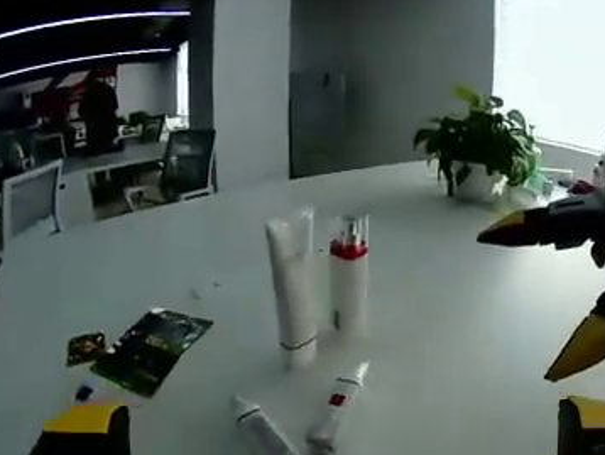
Please determine whether the tall white tube seen at (293, 281) is closer to the camera than the potted plant seen at (482, 146). Yes or no? Answer: yes
Can you tell if the spot at (291, 425) is closer to the camera than the red collar seen at (348, 249)? Yes or no? Answer: yes
Pick the farther one: the spot at (274, 263) or the round white table seen at (475, 347). Tell me briefly. Answer: My answer is the round white table seen at (475, 347).
Is the spot at (566, 34) or the spot at (59, 107) the nearer one? Tell me briefly. Answer: The spot at (566, 34) is the nearer one.
Range to the spot at (195, 406)? Tell me briefly. Answer: The camera is 33.7 cm from the spot at (195, 406).
Now find how far the red collar seen at (348, 249) is from the spot at (274, 263). Tell me briefly. Answer: Looks like 9.9 cm.
Is it the spot at (181, 254) or the spot at (266, 203) that's closer to the camera? Tell me briefly. Answer: The spot at (181, 254).
Quick check: how far is the potted plant seen at (482, 146) from the spot at (59, 107)? Tell me briefly. Answer: Approximately 490.5 cm.
